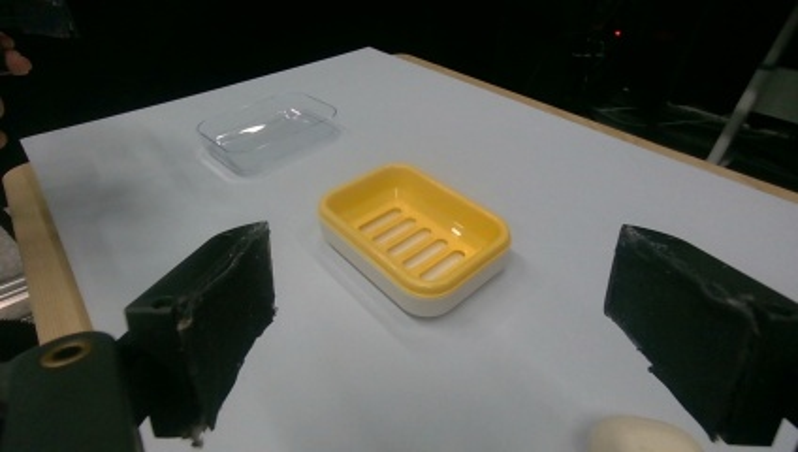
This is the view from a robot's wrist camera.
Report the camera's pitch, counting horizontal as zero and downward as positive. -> 40 degrees.
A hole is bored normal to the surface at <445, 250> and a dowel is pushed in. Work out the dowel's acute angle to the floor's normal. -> 1 degree.
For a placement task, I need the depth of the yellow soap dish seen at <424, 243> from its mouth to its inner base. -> 2.6cm.
